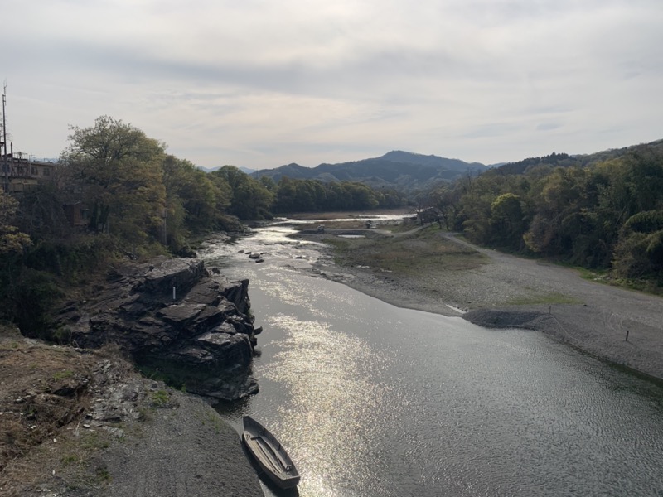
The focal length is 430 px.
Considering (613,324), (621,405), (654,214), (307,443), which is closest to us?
(307,443)

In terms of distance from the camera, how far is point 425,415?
89.6ft

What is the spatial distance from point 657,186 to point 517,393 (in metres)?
46.2

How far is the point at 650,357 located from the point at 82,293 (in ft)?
159

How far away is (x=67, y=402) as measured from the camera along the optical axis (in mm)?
22719

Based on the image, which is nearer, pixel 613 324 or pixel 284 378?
pixel 284 378

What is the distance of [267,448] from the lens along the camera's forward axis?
23.1 m

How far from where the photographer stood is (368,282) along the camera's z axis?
6194 cm

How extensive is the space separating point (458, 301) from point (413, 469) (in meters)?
32.1

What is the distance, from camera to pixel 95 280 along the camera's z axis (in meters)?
41.6

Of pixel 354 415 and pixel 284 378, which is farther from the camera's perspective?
pixel 284 378

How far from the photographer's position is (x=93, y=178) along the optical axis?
53.5 meters

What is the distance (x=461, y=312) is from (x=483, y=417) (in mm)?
21877

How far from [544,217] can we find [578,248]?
947 cm

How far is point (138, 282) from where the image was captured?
130ft

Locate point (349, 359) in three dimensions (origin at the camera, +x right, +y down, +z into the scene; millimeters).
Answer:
(1475, 9229, 35719)

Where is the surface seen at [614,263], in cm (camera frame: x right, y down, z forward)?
(3846, 208, 5862)

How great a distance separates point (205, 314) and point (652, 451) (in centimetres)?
3114

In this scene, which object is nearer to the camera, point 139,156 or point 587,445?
point 587,445

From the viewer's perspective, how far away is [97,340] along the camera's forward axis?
1299 inches

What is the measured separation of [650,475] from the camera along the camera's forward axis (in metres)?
22.0

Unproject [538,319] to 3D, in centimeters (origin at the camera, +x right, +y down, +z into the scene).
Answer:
(2107, 722, 4397)

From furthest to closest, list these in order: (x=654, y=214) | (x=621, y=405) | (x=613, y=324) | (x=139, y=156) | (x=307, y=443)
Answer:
(x=139, y=156) > (x=654, y=214) > (x=613, y=324) > (x=621, y=405) > (x=307, y=443)
